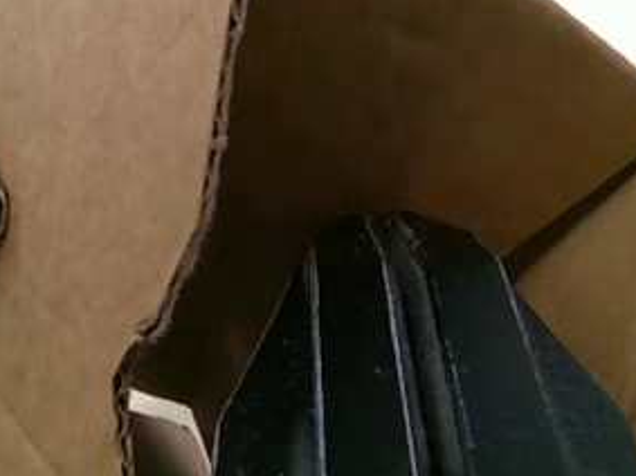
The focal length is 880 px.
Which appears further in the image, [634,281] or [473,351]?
[634,281]

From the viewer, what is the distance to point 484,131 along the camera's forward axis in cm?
9.4

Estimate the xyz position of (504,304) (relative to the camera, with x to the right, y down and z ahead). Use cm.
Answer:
(1.6, 0.6, 7.4)

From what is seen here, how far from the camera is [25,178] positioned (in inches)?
3.55

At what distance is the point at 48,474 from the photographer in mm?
81

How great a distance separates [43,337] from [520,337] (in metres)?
0.04

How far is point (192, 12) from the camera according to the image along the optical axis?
0.215ft

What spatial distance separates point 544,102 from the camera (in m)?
0.09

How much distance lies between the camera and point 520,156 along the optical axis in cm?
9.7

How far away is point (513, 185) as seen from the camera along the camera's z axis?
99mm

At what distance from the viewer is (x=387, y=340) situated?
2.88 inches

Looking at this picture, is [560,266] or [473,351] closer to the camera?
[473,351]

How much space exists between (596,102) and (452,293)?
0.113 ft

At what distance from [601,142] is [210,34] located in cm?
5.4

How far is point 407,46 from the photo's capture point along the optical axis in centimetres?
8.4

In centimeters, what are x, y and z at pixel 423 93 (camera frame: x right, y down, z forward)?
(1.1, -1.5, 8.8)

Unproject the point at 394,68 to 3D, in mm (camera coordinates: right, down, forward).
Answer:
(8, -17, 85)

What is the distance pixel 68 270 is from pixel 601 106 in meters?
0.06

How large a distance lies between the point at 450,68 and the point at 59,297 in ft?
0.14
